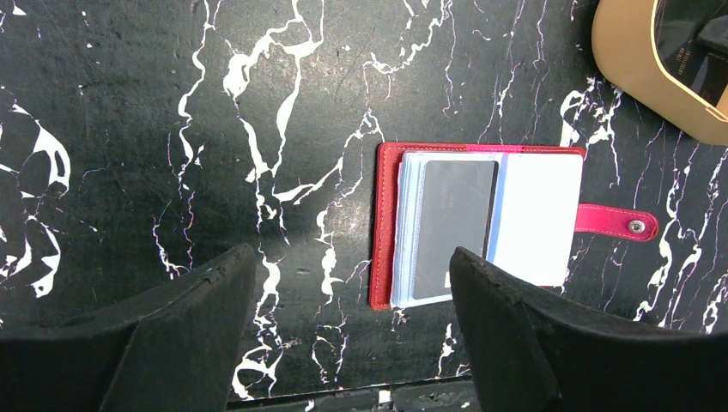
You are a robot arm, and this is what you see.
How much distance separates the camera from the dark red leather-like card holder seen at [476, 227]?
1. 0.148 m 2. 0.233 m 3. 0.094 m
2
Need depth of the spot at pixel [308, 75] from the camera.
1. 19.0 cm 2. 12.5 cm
1
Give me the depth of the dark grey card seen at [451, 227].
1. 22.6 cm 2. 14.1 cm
1
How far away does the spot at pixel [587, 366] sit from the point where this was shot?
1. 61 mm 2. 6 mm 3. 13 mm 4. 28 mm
1
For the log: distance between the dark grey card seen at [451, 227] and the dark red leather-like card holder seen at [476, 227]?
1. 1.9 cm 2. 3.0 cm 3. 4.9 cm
1
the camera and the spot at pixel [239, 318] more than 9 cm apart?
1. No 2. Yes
2
